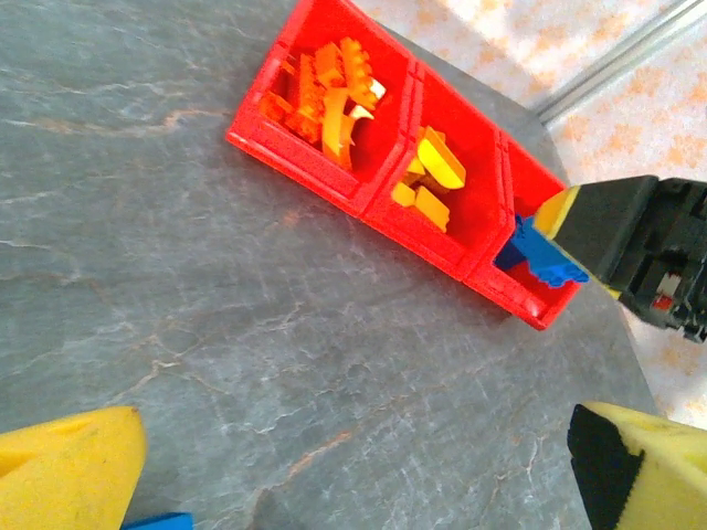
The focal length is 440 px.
sensor-to-blue bin at (541, 304) distance = 0.437 m
sensor-to-spot at pixel (139, 117) distance = 0.305 m
sensor-to-spot at pixel (125, 495) distance = 0.090 m
sensor-to-spot at pixel (498, 183) distance = 0.413 m
sensor-to-spot at pixel (506, 322) distance = 0.465 m
